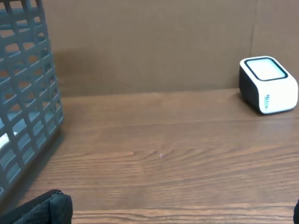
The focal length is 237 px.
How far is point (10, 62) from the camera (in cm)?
28.2
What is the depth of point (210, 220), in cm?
27.8
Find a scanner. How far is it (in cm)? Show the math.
Location: (267, 85)
Endpoints: (239, 88), (296, 81)
Size in pixels = sqrt((296 - 239)^2 + (88 - 81)^2) = 57 px
Real size: about 11.8 cm
Distance = focal length * real size / size in pixels = 237 * 11.8 / 57 = 49.1 cm
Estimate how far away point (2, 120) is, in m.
0.270
